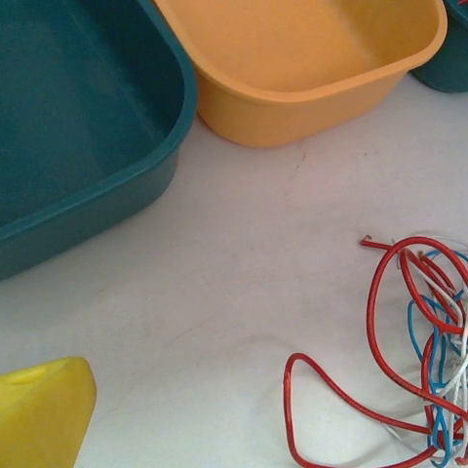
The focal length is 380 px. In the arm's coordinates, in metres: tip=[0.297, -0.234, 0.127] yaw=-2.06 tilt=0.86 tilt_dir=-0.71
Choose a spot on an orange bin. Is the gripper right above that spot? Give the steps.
Orange bin: pixel (307, 107)
Where the gripper would land: (232, 384)
Offset right in the picture: about 0.027 m
Offset up in the picture: about 0.132 m
Picture right, in the arm's axes = (cos(yaw), sin(yaw)) = (cos(-2.06), sin(-2.06)) = (-0.470, -0.883)
Picture up, in the arm's axes = (-sin(yaw), cos(yaw)) = (0.883, -0.470)
Move = offset right * picture right + offset up * picture up = 0.027 * (-0.470, -0.883) + 0.132 * (0.883, -0.470) = (0.104, -0.086) m
New position = tip + move = (0.297, -0.234) + (0.104, -0.086) = (0.401, -0.320) m
Length of the move = sqrt(0.104^2 + (-0.086)^2) = 0.135 m
Lined up (within 0.02 m)? 0.135 >= 0.02, so no
